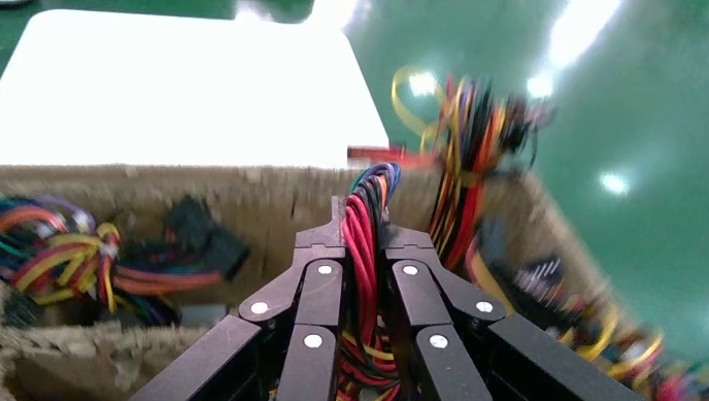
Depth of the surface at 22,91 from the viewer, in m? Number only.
0.632
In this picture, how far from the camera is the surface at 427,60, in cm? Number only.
219.8
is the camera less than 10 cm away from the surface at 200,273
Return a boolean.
false
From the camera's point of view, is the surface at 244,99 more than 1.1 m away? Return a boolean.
false
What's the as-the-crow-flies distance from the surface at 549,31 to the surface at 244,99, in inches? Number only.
98.1
